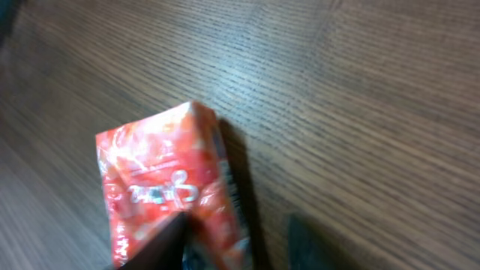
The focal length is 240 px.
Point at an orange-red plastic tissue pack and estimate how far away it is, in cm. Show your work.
Position in the image: (162, 157)
Edge pixels: (105, 202), (233, 183)
Size in pixels = √((233 - 105)² + (202 - 183)²) = 129 px
Actual size ≈ 5.7 cm
Distance = focal length × actual size / size in pixels = 240 × 5.7 / 129 = 10.6 cm
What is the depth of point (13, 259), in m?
0.169
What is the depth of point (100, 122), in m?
0.159
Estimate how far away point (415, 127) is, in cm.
8.9
